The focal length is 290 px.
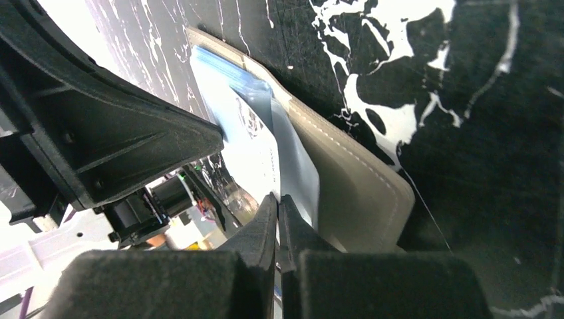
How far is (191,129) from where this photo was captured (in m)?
0.169

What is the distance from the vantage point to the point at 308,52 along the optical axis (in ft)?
0.338

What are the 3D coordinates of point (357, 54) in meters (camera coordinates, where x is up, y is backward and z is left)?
(0.033, -0.086, -0.023)

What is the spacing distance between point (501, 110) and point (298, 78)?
0.231 feet

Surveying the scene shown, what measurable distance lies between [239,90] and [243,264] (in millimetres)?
108

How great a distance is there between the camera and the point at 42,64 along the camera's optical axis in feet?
0.383

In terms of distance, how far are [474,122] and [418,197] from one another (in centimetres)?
3.4

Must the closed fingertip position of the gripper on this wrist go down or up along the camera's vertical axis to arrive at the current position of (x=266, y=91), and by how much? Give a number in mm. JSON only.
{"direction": "up", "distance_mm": 51}

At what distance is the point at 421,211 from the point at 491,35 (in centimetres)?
5.9

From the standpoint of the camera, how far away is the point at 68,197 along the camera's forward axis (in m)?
0.145

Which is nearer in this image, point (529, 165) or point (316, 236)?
point (529, 165)

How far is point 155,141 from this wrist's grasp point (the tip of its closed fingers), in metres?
0.078

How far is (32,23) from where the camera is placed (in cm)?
12.8

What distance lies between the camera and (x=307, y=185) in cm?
13.0

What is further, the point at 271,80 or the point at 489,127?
the point at 271,80

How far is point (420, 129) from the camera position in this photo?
0.082m

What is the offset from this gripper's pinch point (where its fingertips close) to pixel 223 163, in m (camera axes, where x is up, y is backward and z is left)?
(0.018, -0.131, 0.056)

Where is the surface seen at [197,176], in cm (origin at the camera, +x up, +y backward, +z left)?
(-2.3, -47.0, 13.8)

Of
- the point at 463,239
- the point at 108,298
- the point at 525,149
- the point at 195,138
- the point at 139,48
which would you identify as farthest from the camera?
the point at 139,48

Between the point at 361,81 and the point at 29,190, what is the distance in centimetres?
14.9

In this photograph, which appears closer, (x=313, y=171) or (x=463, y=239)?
(x=463, y=239)

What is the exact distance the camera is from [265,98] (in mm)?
128

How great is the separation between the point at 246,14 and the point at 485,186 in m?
0.108

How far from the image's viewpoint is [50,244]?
1.173ft

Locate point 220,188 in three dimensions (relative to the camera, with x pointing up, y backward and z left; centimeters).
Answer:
(-3.1, -34.6, 7.4)

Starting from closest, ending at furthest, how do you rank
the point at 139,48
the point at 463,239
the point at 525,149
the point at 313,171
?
the point at 525,149 < the point at 463,239 < the point at 313,171 < the point at 139,48

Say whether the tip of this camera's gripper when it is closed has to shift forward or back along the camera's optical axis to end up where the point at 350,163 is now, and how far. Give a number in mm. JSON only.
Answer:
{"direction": "back", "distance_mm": 41}
